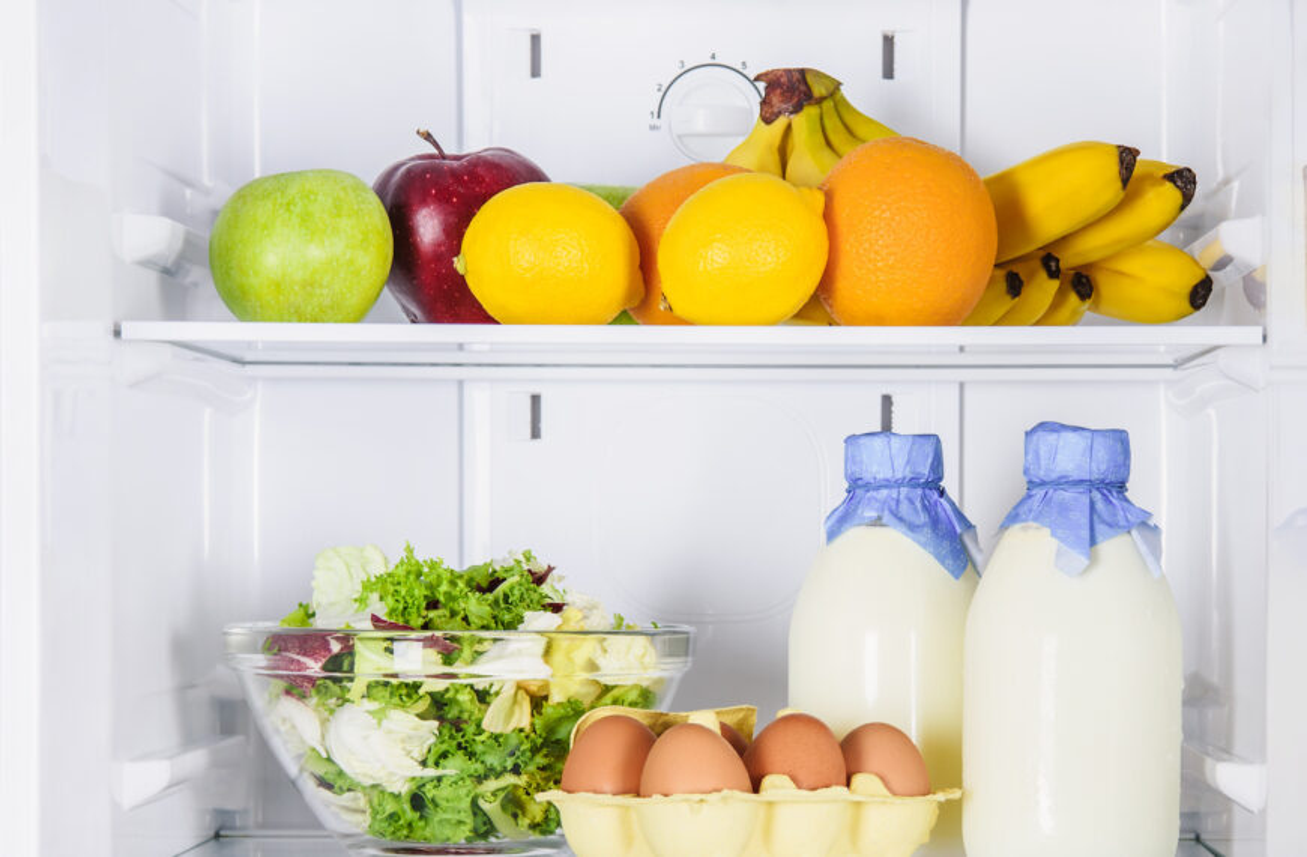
Query: Camera-to-banana bunch seen at <1089, 241> range? [cm] Number only.
Result: 103.2
Query: Is pixel <760, 483> at less than 55 cm from the camera? True or false?
Result: false
Query: Can you tell if the salad greens in bowl seen at <442, 696> is more than 40 cm away from the camera? True or false?
Result: true
